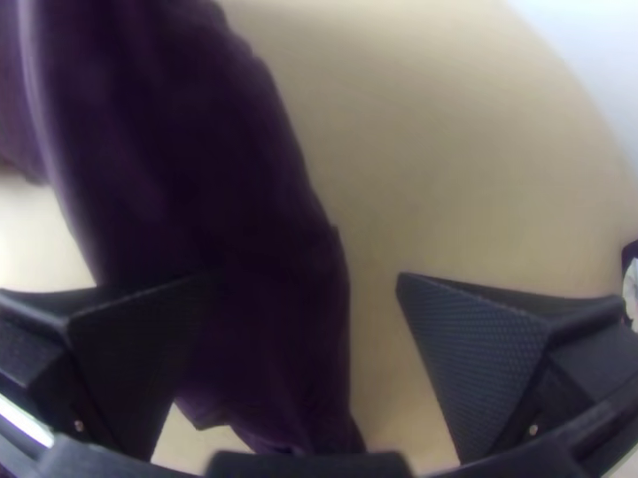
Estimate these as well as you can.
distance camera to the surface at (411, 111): 219 millimetres
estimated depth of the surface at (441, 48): 234 millimetres
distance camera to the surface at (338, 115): 210 millimetres
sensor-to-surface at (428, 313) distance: 91 millimetres
